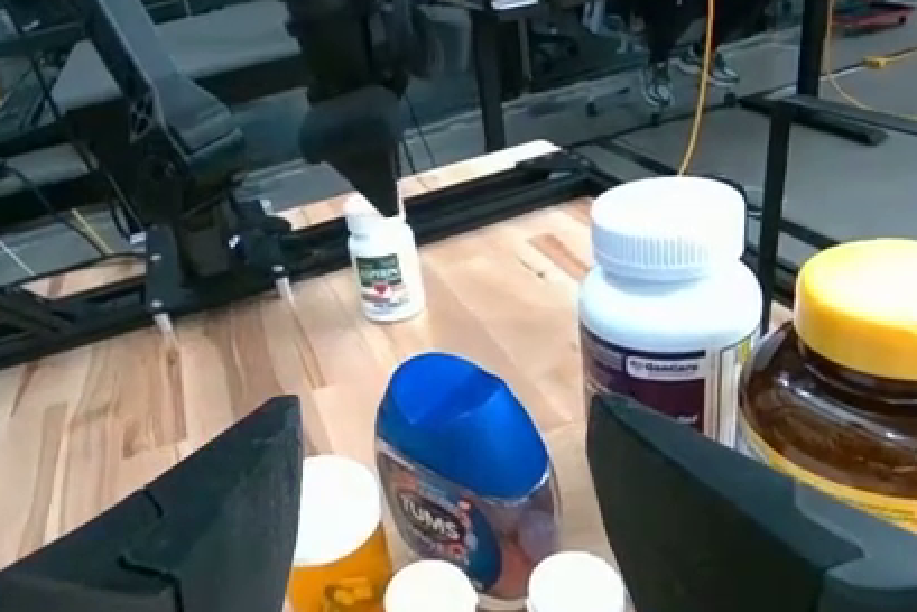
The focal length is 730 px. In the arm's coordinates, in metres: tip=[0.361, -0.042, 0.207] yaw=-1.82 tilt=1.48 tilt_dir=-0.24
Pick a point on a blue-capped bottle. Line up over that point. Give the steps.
Blue-capped bottle: pixel (460, 453)
Spot straight below the gripper: below the image
Gap right in the image ≈ -0.002 m
Gap up in the image ≈ 0.097 m
Image right, in the arm's axes = (cos(yaw), sin(yaw)) = (cos(-1.82), sin(-1.82)) = (-0.247, -0.969)
Image up, in the arm's axes = (-sin(yaw), cos(yaw)) = (0.969, -0.247)
Move = gap right × image right + gap up × image up = -0.002 × (-0.247, -0.969) + 0.097 × (0.969, -0.247) = (0.094, -0.022) m
Goal = tip + move = (0.361, -0.042) + (0.094, -0.022) = (0.455, -0.064) m
Length of the move = √(0.094² + (-0.022)²) = 0.097 m
Lined up already (within 0.02 m)? 0.097 ≥ 0.02, so no
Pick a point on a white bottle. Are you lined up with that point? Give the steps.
White bottle: pixel (671, 297)
Spot straight below the gripper: below the image
Gap right in the image ≈ 0.076 m
Gap up in the image ≈ 0.129 m
Image right, in the arm's axes = (cos(yaw), sin(yaw)) = (cos(-1.82), sin(-1.82)) = (-0.247, -0.969)
Image up, in the arm's axes = (-sin(yaw), cos(yaw)) = (0.969, -0.247)
Move = gap right × image right + gap up × image up = 0.076 × (-0.247, -0.969) + 0.129 × (0.969, -0.247) = (0.106, -0.106) m
Goal = tip + move = (0.361, -0.042) + (0.106, -0.106) = (0.467, -0.148) m
Length of the move = √(0.106² + (-0.106)²) = 0.150 m
Lined up (within 0.02 m)? 0.150 ≥ 0.02, so no
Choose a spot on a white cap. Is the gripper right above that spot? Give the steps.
White cap: pixel (667, 218)
Spot straight below the gripper: below the image
Gap right in the image ≈ 0.077 m
Gap up in the image ≈ 0.138 m
Image right, in the arm's axes = (cos(yaw), sin(yaw)) = (cos(-1.82), sin(-1.82)) = (-0.247, -0.969)
Image up, in the arm's axes = (-sin(yaw), cos(yaw)) = (0.969, -0.247)
Move = gap right × image right + gap up × image up = 0.077 × (-0.247, -0.969) + 0.138 × (0.969, -0.247) = (0.115, -0.109) m
Goal = tip + move = (0.361, -0.042) + (0.115, -0.109) = (0.476, -0.151) m
Length of the move = √(0.115² + (-0.109)²) = 0.158 m
Lined up (within 0.02 m)? 0.158 ≥ 0.02, so no
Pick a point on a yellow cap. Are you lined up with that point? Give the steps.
Yellow cap: pixel (904, 306)
Spot straight below the gripper: below the image
Gap right in the image ≈ 0.106 m
Gap up in the image ≈ 0.059 m
Image right, in the arm's axes = (cos(yaw), sin(yaw)) = (cos(-1.82), sin(-1.82)) = (-0.247, -0.969)
Image up, in the arm's axes = (-sin(yaw), cos(yaw)) = (0.969, -0.247)
Move = gap right × image right + gap up × image up = 0.106 × (-0.247, -0.969) + 0.059 × (0.969, -0.247) = (0.031, -0.117) m
Goal = tip + move = (0.361, -0.042) + (0.031, -0.117) = (0.392, -0.159) m
Length of the move = √(0.031² + (-0.117)²) = 0.121 m
Lined up (within 0.02 m)? 0.121 ≥ 0.02, so no
